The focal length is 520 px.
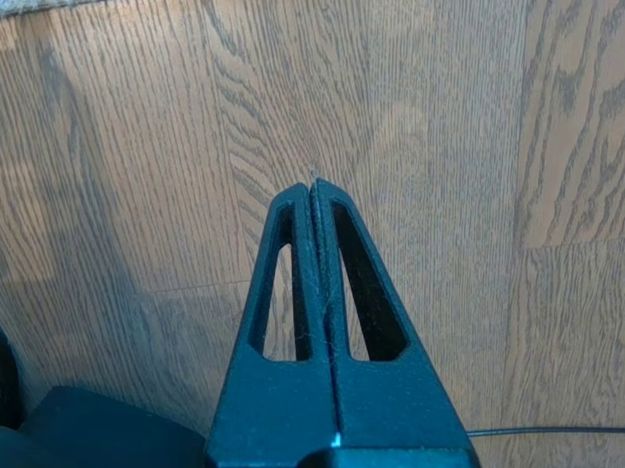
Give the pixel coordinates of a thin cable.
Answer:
(617,430)

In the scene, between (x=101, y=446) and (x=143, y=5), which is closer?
(x=143, y=5)

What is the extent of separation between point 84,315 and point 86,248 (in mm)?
79

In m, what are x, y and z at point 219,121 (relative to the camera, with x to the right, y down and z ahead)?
(-0.080, -0.096, 0.433)

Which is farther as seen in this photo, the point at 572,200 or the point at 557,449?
the point at 557,449

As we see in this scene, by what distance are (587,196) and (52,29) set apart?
48.2 centimetres

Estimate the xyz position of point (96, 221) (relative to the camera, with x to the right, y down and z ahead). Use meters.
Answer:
(-0.205, -0.011, 0.468)

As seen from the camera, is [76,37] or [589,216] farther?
[589,216]

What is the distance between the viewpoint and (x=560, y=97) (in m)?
0.439

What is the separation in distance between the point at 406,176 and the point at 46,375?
0.435 m

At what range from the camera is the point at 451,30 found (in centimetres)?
41.1

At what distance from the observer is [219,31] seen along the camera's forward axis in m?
0.401

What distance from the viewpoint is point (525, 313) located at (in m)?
0.531

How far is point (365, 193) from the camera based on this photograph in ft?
1.537

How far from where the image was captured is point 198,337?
1.738 ft

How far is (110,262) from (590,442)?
1.848 ft

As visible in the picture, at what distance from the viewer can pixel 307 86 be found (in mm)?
424

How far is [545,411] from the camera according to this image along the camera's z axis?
0.589 metres
